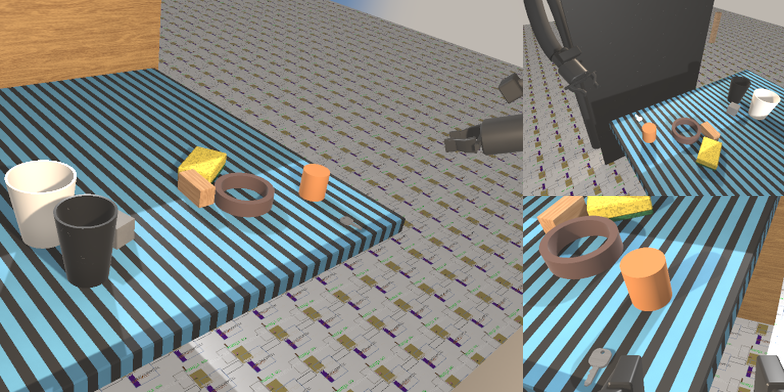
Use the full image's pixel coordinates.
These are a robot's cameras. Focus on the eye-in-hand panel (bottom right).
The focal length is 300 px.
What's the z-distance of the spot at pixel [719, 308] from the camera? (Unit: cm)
Depth: 30.0 centimeters.
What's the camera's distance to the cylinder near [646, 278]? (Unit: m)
It's 0.283 meters away.
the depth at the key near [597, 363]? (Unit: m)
The depth is 0.277 meters.
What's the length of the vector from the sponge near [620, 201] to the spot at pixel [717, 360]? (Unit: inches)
Estimated: 10.4 inches.
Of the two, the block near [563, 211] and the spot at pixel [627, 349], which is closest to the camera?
The spot at pixel [627, 349], I think.
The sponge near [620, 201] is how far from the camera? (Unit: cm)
Around 43.2 centimeters.
